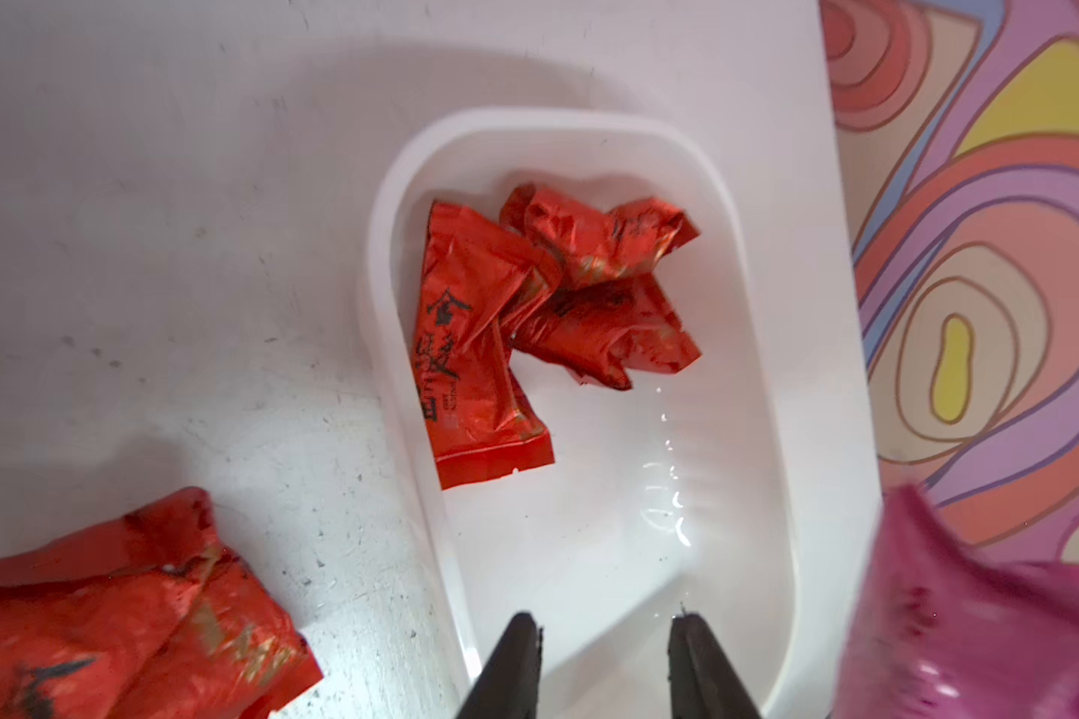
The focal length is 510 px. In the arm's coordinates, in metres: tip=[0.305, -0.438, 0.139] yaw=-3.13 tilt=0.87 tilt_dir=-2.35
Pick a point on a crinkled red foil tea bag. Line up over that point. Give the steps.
Crinkled red foil tea bag: at (113, 648)
Going straight down, the gripper lands at: (389, 530)
Gap right in the image ≈ -0.072 m
Gap up in the image ≈ -0.009 m
Image right, in the arm's axes = (cos(yaw), sin(yaw)) = (cos(-3.13), sin(-3.13)) = (-1.000, -0.012)
Image up, in the arm's axes = (-sin(yaw), cos(yaw)) = (0.012, -1.000)
Move = gap right * image right + gap up * image up = -0.072 * (-1.000, -0.012) + (-0.009) * (0.012, -1.000) = (0.072, 0.010) m
Target = tip + move = (0.305, -0.438) + (0.072, 0.010) = (0.377, -0.428) m
Length of the move = sqrt(0.072^2 + 0.010^2) = 0.073 m
Already lined up (within 0.02 m)? 0.073 >= 0.02, so no
